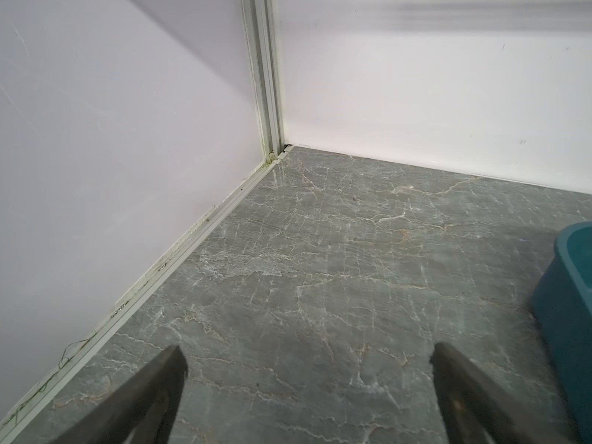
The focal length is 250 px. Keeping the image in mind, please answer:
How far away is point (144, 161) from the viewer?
0.946 ft

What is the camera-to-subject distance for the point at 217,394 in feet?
0.611

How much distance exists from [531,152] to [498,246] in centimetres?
18.7

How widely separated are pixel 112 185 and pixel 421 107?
1.371 feet

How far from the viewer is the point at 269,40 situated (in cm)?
40.3

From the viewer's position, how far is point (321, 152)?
1.453ft

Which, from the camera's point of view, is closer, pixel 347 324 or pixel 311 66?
pixel 347 324

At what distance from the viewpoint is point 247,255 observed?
0.926 ft

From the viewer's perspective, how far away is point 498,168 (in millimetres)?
375

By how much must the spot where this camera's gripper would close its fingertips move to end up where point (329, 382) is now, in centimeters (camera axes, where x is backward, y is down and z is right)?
(-9.1, 6.1, 2.3)

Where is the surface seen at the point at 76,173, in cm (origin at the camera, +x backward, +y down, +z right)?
(-23.2, -4.1, -19.9)

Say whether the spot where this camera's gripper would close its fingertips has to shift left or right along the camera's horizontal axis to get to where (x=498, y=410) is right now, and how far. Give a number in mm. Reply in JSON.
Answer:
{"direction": "right", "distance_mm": 50}

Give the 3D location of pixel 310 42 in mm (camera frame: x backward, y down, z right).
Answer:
(-391, -266, 24)

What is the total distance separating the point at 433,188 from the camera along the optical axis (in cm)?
34.6

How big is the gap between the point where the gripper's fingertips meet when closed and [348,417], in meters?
0.111

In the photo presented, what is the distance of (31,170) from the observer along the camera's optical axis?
0.204 m

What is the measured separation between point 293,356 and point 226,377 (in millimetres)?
53

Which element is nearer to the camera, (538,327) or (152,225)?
(538,327)

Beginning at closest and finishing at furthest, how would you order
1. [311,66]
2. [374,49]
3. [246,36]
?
1. [374,49]
2. [246,36]
3. [311,66]

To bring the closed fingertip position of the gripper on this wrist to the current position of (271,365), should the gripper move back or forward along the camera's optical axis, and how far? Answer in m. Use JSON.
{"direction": "forward", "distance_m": 0.103}

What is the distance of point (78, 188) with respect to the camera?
0.236 m

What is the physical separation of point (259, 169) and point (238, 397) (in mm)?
374

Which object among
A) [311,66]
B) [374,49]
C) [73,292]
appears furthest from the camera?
[311,66]

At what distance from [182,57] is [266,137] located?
7.93 inches

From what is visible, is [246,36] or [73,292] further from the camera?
[246,36]

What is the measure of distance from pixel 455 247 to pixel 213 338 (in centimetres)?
25.8

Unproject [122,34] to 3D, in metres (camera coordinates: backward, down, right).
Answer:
(-0.242, -0.168, -0.166)
